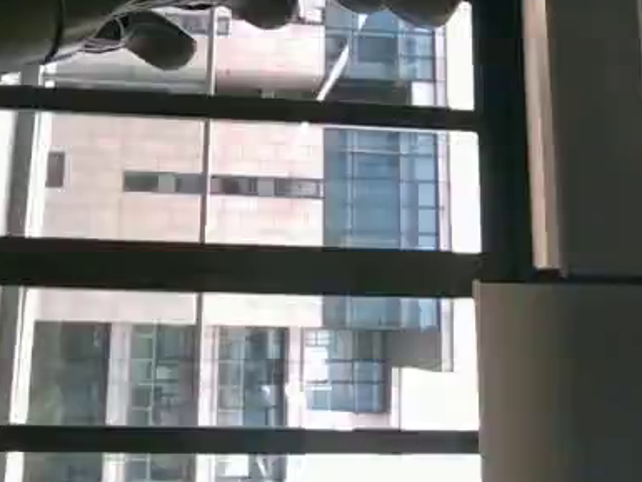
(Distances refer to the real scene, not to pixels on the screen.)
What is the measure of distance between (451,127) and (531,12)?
523 millimetres

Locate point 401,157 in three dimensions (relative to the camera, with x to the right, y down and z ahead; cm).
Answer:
(28.5, -30.6, 260.4)

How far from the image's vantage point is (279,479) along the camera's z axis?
2.373 m

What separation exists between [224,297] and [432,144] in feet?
3.069

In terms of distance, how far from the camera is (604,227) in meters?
2.468

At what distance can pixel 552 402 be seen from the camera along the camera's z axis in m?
2.330

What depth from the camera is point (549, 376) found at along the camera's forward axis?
7.702ft

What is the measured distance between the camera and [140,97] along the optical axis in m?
2.467

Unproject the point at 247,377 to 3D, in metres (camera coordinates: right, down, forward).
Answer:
(-0.250, 0.454, 2.405)

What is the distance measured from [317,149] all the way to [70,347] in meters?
1.093

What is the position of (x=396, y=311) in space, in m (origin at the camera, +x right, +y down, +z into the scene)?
(0.252, 0.237, 2.495)

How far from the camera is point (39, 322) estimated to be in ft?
7.700

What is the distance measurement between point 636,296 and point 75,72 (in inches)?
81.72

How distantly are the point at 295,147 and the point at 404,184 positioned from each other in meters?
0.412

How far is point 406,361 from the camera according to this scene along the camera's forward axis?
8.106 feet

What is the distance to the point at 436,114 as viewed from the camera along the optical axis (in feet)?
8.593

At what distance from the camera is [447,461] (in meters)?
2.438

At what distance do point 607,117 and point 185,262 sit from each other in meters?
1.549
